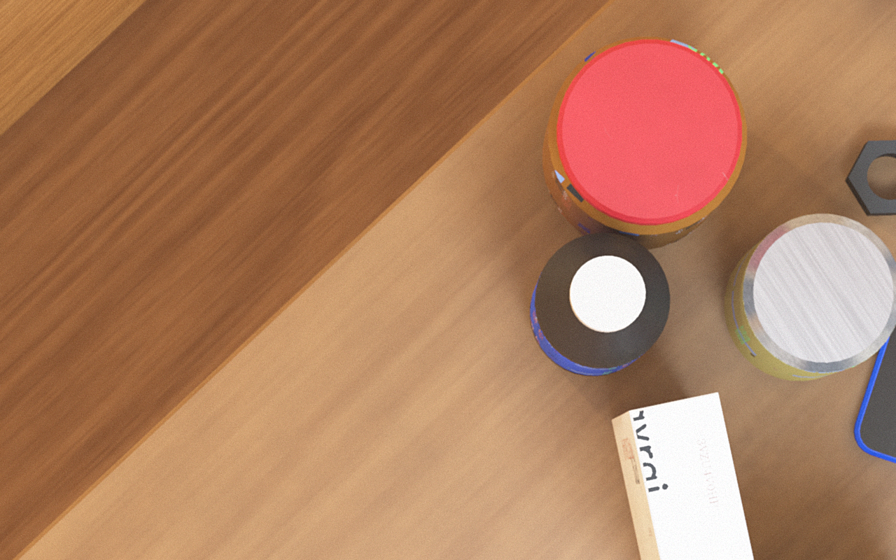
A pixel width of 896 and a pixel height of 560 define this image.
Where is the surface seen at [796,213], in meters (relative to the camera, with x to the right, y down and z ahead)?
(0.155, -0.029, 1.797)

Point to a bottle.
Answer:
(599,304)

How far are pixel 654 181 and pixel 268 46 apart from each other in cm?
102.6

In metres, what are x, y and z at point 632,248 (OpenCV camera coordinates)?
(0.076, -0.013, 1.667)

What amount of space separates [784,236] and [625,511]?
17.7cm

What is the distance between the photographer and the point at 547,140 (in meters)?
1.698

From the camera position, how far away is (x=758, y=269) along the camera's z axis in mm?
1674

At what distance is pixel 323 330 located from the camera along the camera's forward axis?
5.887ft

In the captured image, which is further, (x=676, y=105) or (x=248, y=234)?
(x=248, y=234)

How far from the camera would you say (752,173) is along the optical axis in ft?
5.900

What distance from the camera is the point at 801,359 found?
1672 millimetres

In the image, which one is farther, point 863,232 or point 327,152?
point 327,152

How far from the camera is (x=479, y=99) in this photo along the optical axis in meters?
2.662

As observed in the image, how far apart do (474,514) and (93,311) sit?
903 millimetres

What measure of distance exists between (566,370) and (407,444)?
0.255ft

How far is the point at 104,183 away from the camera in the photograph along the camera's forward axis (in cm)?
265.9

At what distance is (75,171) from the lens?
2.660 m

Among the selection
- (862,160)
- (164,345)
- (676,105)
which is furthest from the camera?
(164,345)
